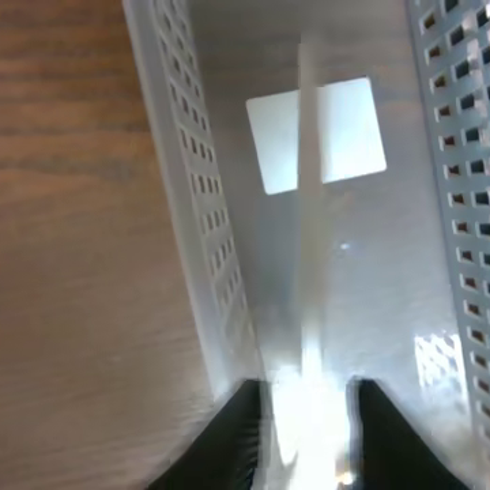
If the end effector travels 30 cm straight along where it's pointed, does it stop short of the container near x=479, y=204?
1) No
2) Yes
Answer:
1
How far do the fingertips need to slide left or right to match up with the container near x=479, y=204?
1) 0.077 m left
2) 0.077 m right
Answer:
2
